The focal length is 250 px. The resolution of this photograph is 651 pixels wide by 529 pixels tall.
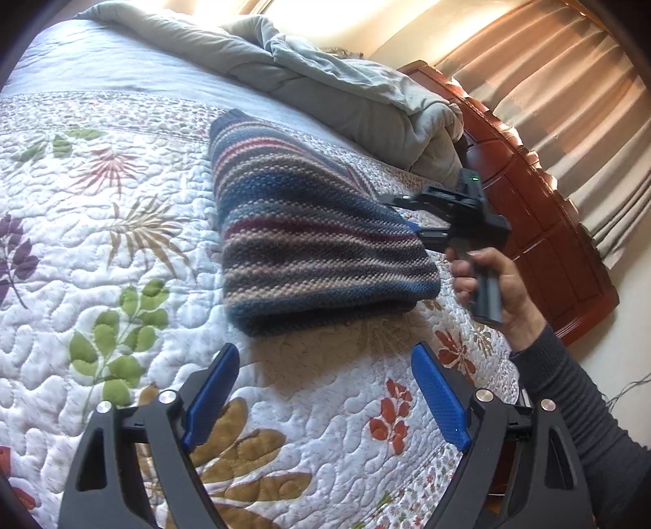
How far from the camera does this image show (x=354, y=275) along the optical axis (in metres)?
0.214

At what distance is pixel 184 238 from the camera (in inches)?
7.72

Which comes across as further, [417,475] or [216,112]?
[216,112]

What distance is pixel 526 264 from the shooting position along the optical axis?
0.795 meters

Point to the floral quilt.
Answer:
[101,252]

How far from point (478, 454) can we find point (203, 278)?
0.678 ft

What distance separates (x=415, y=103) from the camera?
68.9cm

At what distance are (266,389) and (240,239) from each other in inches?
4.33

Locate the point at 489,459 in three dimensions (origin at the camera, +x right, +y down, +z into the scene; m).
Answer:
(0.046, 0.051, 0.043)

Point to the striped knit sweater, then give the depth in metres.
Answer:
[309, 240], 0.194 metres

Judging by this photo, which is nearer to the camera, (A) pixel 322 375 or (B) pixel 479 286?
(A) pixel 322 375

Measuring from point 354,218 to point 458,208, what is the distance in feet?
0.465

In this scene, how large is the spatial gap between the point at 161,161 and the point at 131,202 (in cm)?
8.2

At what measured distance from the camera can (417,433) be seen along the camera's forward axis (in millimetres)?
230

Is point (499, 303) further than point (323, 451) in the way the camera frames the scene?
Yes

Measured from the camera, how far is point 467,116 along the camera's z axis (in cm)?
96.6

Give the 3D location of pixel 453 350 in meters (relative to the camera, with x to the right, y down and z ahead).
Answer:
(0.219, 0.125, 0.371)

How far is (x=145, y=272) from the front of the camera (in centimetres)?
15.4

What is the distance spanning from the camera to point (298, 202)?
194 mm
